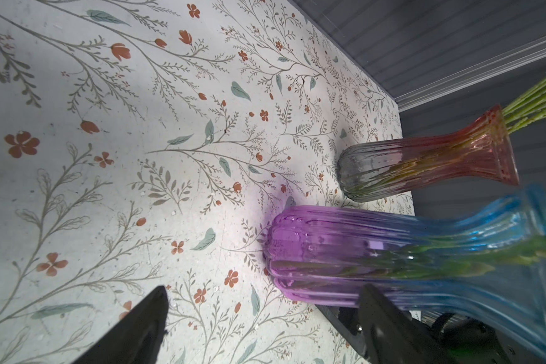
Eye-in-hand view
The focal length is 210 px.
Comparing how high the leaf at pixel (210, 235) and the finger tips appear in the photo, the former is higher.
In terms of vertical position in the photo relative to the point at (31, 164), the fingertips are further down.
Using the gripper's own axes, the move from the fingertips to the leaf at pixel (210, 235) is 5.3 centimetres left, 6.2 centimetres down and 10.9 centimetres forward.
